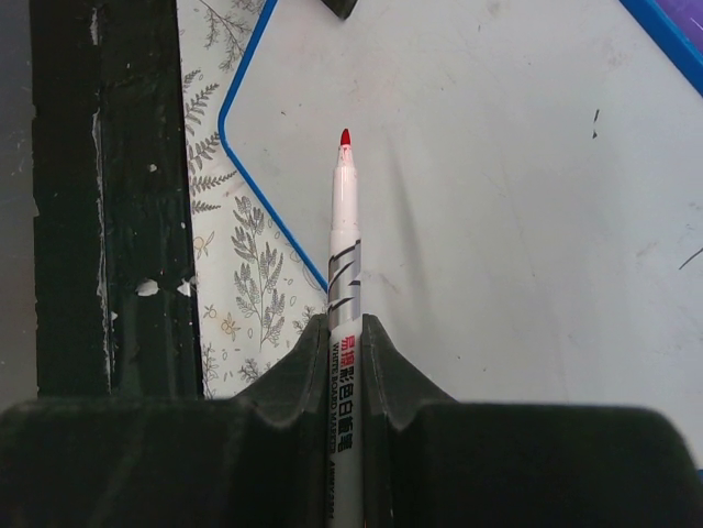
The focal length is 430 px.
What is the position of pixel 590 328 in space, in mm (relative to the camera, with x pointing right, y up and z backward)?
(101, -25, -182)

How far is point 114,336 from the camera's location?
1.010 feet

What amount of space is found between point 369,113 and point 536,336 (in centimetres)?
13.1

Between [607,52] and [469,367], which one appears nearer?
[607,52]

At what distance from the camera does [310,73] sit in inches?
8.72

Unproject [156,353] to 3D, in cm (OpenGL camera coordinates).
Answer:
(-13.8, -6.0, -30.4)

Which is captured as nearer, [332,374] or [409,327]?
[332,374]

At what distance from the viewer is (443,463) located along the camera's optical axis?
0.030m

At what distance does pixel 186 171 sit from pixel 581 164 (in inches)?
10.51

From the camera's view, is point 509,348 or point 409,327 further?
point 409,327

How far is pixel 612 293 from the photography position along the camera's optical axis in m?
0.171

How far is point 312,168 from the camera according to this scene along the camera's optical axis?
0.823ft

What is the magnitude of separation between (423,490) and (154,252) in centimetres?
32.2

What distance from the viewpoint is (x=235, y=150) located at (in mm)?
289

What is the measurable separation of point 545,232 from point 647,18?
7.8cm

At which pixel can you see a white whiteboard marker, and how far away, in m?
[344,275], 0.125 m

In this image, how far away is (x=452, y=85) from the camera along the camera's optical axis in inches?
7.05

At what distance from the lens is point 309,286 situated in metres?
0.298
